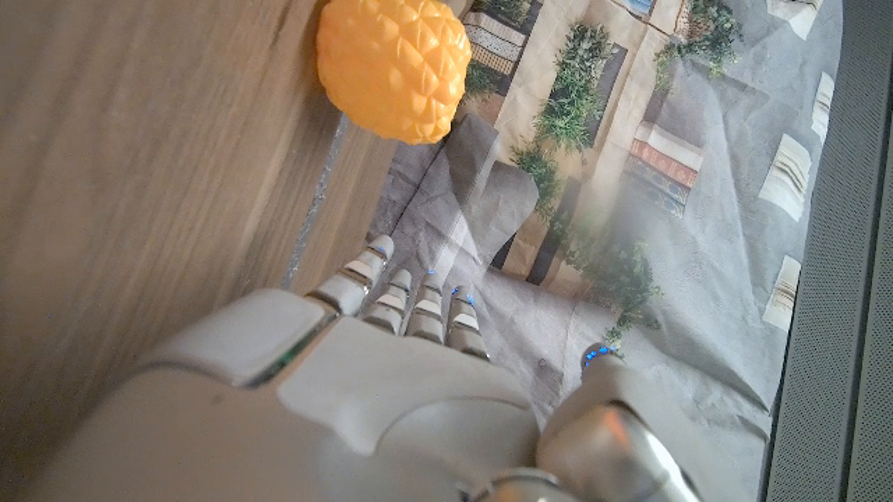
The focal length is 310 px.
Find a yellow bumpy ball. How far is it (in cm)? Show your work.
Pixel: (394, 63)
Edge pixels: (317, 72), (465, 72)
Size in the image = 465 - 317 = 148 px
Real size: about 9.0 cm
Depth = focal length * real size / size in the image = 310 * 9.0 / 148 = 18.9 cm
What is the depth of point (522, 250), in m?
0.557
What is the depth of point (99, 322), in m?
0.111
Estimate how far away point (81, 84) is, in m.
0.085
